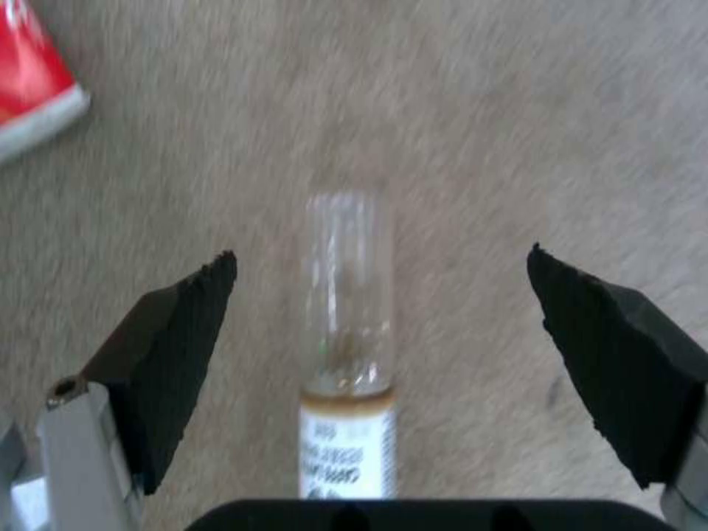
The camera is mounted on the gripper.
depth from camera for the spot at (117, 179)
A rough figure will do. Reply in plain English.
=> The spot at (117, 179) is at a depth of 0.22 metres.
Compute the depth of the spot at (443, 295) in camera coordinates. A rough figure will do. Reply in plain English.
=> The camera sees the spot at (443, 295) at a depth of 0.23 metres.
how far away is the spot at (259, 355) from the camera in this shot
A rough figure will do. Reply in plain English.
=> The camera depth at the spot at (259, 355) is 0.22 metres.
